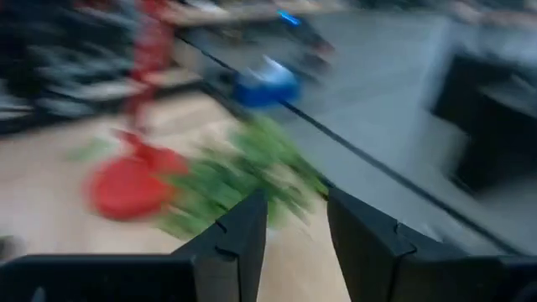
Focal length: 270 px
What is the current distance between the fingertips and the plant @ (210, 197)?
[A] 13.7 inches
[B] 5.9 inches
[C] 9.0 inches
Answer: B
